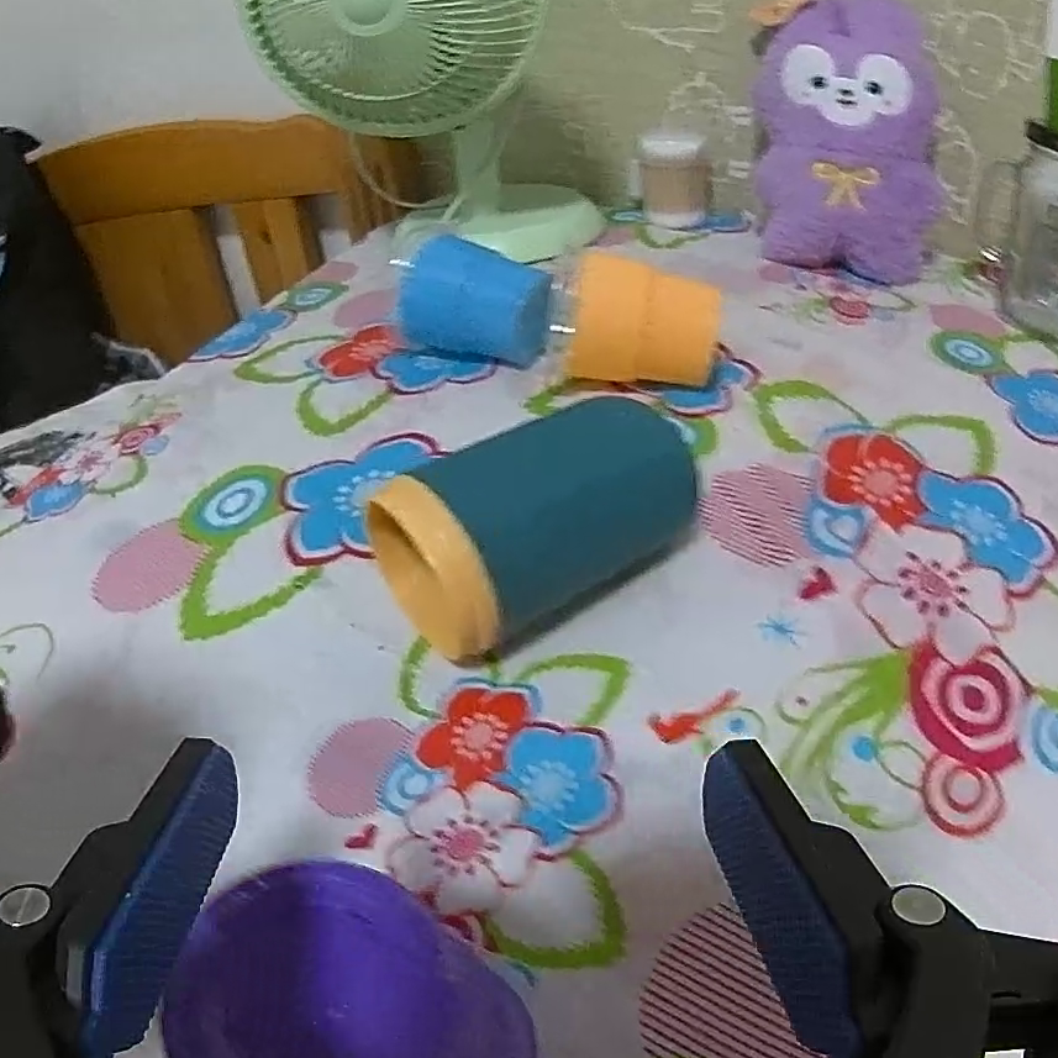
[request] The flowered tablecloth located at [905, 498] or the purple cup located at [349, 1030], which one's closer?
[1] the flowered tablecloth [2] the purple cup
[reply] 2
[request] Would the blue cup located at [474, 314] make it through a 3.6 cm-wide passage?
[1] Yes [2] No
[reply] 2
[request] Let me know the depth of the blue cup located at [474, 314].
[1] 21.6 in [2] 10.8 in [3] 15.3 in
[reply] 3
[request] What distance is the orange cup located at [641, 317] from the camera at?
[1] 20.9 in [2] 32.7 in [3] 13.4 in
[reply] 3
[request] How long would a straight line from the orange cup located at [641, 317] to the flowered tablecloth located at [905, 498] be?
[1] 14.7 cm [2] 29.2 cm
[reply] 1
